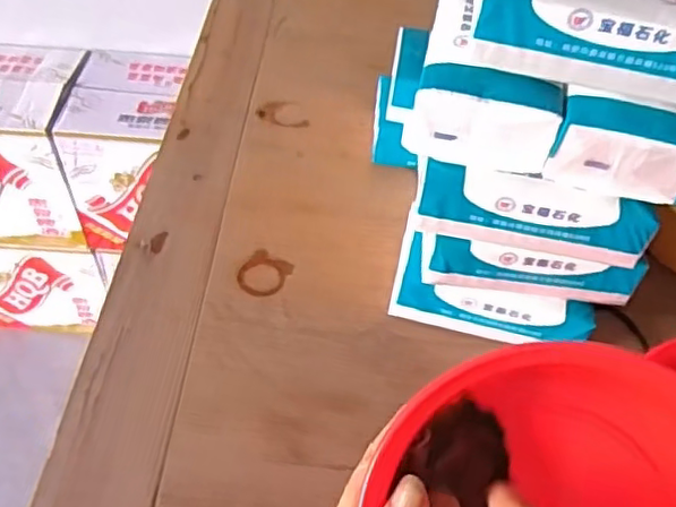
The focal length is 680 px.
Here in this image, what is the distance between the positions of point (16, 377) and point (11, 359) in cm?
4.3

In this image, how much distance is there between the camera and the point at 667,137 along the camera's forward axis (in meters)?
0.403

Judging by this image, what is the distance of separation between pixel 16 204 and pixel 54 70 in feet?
0.822

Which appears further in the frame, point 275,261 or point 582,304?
point 275,261

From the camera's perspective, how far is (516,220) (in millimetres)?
460

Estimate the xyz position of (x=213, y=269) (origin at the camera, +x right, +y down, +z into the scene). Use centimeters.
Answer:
(-11.0, 1.4, 59.9)

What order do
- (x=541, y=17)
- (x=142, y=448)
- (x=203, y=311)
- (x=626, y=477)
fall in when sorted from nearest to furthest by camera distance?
(x=626, y=477) < (x=541, y=17) < (x=142, y=448) < (x=203, y=311)

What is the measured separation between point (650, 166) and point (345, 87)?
42.9 cm

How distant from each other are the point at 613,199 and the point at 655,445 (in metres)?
0.185

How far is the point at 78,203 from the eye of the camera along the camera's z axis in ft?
3.967

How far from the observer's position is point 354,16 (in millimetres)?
868

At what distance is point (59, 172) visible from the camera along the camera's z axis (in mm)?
1152

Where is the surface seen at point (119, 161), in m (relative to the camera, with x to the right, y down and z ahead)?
(-0.368, -0.156, 1.132)

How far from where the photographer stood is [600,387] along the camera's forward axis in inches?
12.85

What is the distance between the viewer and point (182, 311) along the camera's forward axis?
57.1 cm

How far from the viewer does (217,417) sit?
1.700ft

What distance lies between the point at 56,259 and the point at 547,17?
3.904ft

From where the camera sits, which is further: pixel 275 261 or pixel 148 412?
pixel 275 261

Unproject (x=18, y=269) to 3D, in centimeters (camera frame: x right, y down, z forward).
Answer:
(-64.1, 3.2, 136.2)

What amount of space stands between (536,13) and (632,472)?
247 mm

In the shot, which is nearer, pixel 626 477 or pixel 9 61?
pixel 626 477

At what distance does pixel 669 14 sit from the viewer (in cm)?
37.6

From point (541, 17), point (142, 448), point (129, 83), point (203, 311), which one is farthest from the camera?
point (129, 83)
